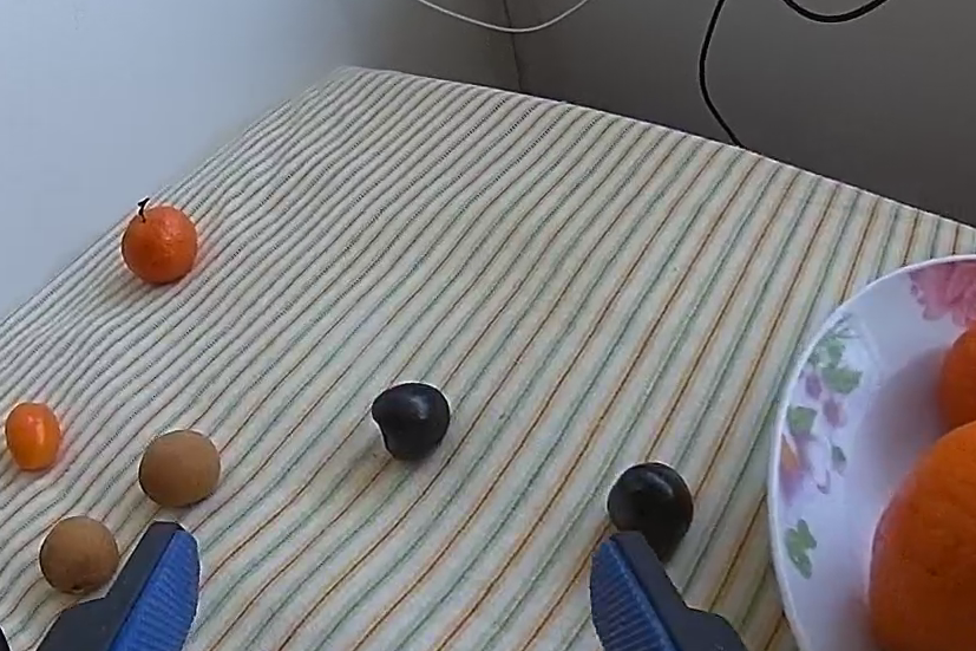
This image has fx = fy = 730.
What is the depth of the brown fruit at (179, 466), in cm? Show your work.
True size ≈ 2.5 cm
Edges: (179, 430), (179, 506)
Size in pixels = 506 - 430 = 76 px
Distance = focal length · true size / size in pixels = 730 · 2.5 / 76 = 24.0 cm
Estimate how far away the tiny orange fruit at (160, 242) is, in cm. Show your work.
True size ≈ 3.8 cm
Edges: (153, 283), (167, 204)
Size in pixels = √((167 - 153)² + (283 - 204)²) = 80 px
Distance = focal length · true size / size in pixels = 730 · 3.8 / 80 = 34.7 cm
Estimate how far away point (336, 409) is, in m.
0.252
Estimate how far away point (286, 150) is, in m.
0.385
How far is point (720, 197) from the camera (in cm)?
26.8
